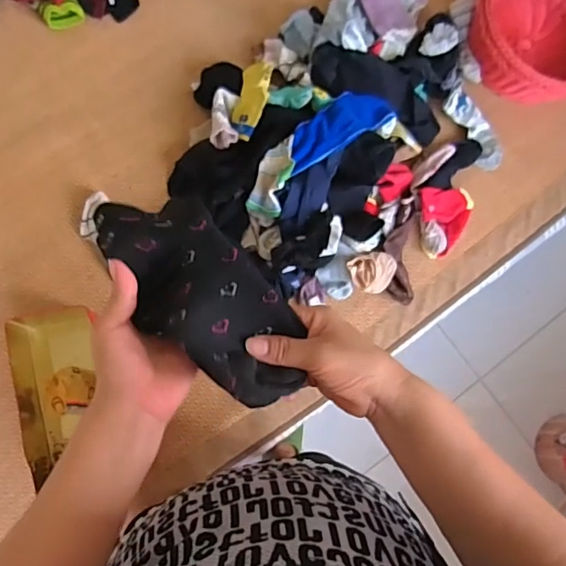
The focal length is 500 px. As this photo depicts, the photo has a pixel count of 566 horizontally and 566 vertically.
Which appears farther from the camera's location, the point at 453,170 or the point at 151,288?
the point at 453,170

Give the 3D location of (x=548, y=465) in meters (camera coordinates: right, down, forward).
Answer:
(0.684, 0.476, 1.313)

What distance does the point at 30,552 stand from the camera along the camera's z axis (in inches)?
11.62

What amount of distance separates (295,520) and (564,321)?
51.43 inches

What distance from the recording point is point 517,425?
4.431 ft

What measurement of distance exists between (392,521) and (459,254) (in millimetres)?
608

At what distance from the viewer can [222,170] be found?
81.1cm

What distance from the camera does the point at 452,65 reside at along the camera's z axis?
36.26 inches

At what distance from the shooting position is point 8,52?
884 millimetres

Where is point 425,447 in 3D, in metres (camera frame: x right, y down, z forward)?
(0.104, 0.122, 0.368)

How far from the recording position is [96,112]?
2.909ft

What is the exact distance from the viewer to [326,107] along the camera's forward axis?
0.838 m

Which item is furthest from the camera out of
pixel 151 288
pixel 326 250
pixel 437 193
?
pixel 437 193

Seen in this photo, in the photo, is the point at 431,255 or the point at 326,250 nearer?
the point at 326,250

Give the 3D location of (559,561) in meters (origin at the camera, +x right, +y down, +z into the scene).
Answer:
(0.180, 0.182, 0.327)

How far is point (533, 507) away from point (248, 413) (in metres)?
0.530

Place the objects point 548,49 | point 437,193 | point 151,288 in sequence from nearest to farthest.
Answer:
point 151,288, point 437,193, point 548,49

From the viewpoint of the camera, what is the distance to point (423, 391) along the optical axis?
37.3cm

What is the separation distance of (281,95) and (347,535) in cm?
70.6

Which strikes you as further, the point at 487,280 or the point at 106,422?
the point at 487,280

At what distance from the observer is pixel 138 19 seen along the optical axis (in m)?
0.928

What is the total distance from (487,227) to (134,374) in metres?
0.765

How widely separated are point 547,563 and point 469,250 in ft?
2.177
